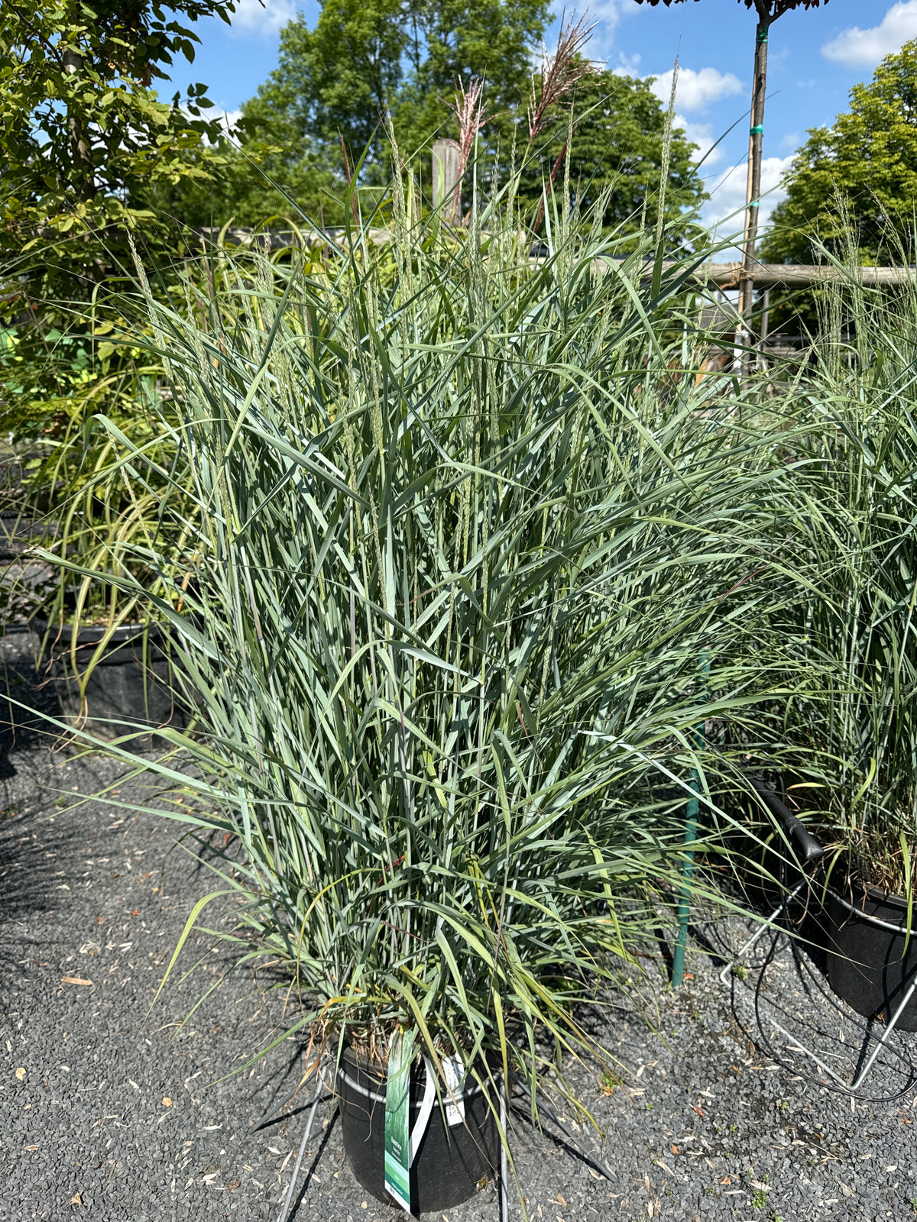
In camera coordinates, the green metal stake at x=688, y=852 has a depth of 5.4ft.
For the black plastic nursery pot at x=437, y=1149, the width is 0.9ft.
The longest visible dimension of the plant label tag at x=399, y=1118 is 0.8ft.
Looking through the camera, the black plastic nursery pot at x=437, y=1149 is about 4.8ft away.
